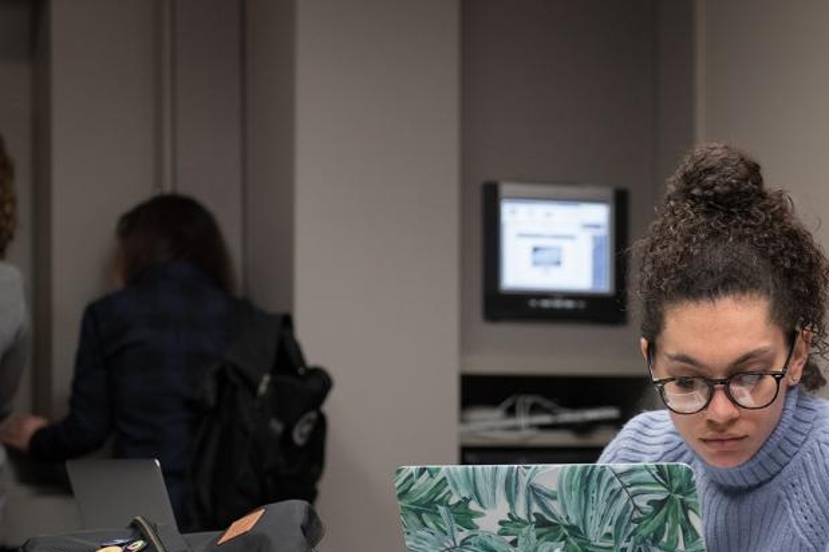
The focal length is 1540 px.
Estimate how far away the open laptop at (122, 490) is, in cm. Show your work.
Edges: (72, 493), (168, 494)
Real span ≈ 13.1 cm
Span in pixels = sqrt((168 - 72)^2 + (494 - 493)^2) = 96 px
Depth = focal length * real span / span in pixels = 1540 * 13.1 / 96 = 210.1 cm
